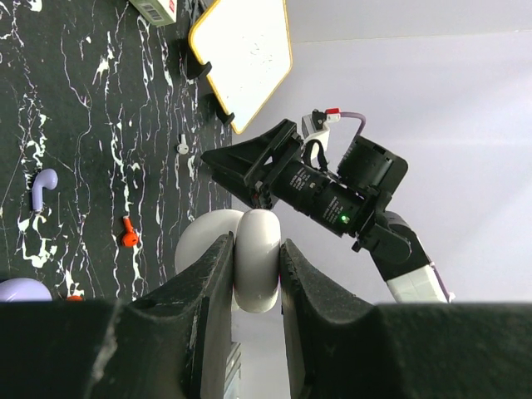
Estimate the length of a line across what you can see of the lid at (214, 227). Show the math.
True size ≈ 3.8 cm
Endpoints: (174, 254), (240, 211)
Size in pixels = √((240 - 174)² + (254 - 211)²) = 79 px
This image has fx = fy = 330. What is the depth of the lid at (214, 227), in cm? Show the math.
Distance = focal length · true size / size in pixels = 330 · 3.8 / 79 = 15.9 cm
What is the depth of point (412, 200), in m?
0.724
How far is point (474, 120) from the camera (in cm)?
70.0
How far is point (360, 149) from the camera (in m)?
0.378
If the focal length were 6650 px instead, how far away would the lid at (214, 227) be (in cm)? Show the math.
Distance = focal length · true size / size in pixels = 6650 · 3.8 / 79 = 319.9 cm
